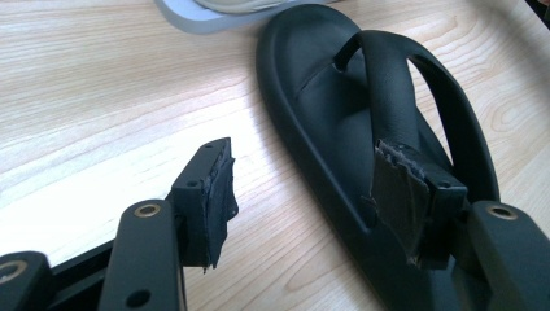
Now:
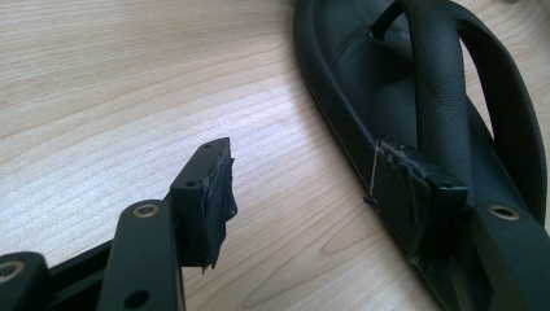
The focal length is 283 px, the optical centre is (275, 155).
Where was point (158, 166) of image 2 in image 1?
[117, 212]
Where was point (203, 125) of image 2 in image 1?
[164, 166]
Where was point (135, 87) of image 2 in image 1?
[93, 131]
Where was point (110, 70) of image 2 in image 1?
[67, 115]
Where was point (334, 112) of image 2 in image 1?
[296, 147]
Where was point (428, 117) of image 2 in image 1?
hidden
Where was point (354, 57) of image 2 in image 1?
[317, 89]
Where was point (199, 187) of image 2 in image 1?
on the gripper
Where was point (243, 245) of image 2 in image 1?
[205, 288]
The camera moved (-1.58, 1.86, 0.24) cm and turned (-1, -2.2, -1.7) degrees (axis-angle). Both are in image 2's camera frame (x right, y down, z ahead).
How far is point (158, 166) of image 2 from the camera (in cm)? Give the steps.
In image 1: (117, 212)
Lens distortion: small
Without the rotation = (117, 212) rotated by (1, 2.2, 1.7) degrees = (130, 201)
Disparity in y = 201 - 166 = 35 px
Pixels from centre = 201 - 155 = 46 px
Depth = (focal length · move down - pixels from centre · move ahead) / disparity = (283 · 1.86 - 46 · 0.24) / 35 = (526.38 - 11.04) / 35 = 515.34 / 35 = 14.7 cm
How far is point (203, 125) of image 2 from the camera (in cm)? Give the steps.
In image 1: (164, 166)
Lens distortion: small
Without the rotation = (164, 166) rotated by (1, 2.2, 1.7) degrees = (176, 158)
Disparity in y = 158 - 125 = 33 px
Pixels from centre = 158 - 155 = 3 px
Depth = (focal length · move down - pixels from centre · move ahead) / disparity = (283 · 1.86 - 3 · 0.24) / 33 = (526.38 - 0.72) / 33 = 525.66 / 33 = 15.9 cm
